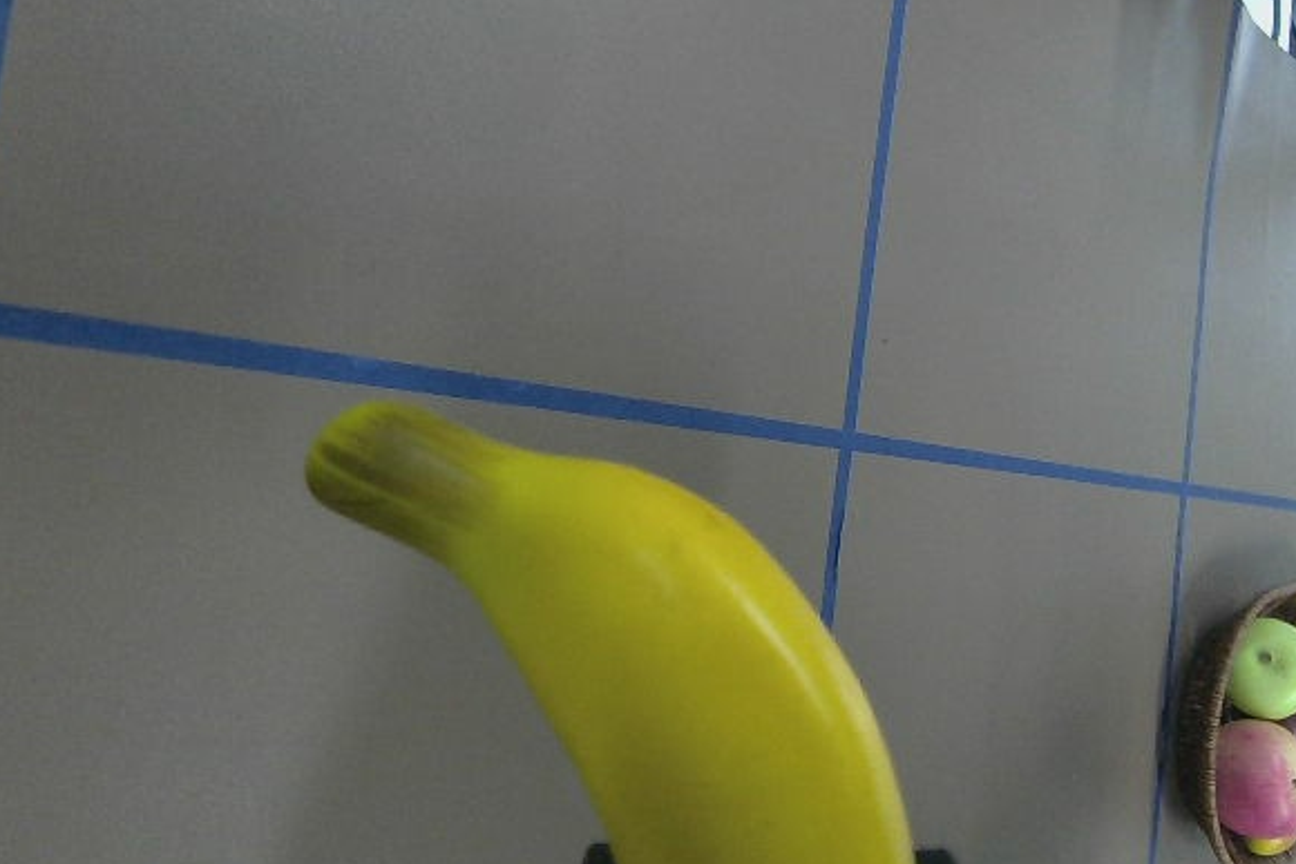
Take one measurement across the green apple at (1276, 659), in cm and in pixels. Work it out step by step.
Real size ≈ 7.2 cm
Opposite edges: (1269, 717), (1282, 622)
Size in pixels = √((1282 - 1269)² + (717 - 622)²) = 96 px
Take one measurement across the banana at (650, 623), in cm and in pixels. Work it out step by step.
Real size ≈ 3.5 cm
Opposite edges: (545, 710), (755, 539)
Size in pixels = √((755 - 545)² + (710 - 539)²) = 271 px
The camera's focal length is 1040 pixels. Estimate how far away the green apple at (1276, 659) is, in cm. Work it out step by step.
Distance = focal length × real size / size in pixels = 1040 × 7.2 / 96 = 78.0 cm
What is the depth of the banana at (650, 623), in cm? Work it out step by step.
Distance = focal length × real size / size in pixels = 1040 × 3.5 / 271 = 13.4 cm
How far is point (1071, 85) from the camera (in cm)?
68.3
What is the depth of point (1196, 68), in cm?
79.9
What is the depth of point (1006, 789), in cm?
64.7
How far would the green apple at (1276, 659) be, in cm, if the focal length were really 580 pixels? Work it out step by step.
Distance = focal length × real size / size in pixels = 580 × 7.2 / 96 = 43.5 cm
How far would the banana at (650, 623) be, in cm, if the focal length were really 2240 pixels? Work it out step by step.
Distance = focal length × real size / size in pixels = 2240 × 3.5 / 271 = 28.9 cm
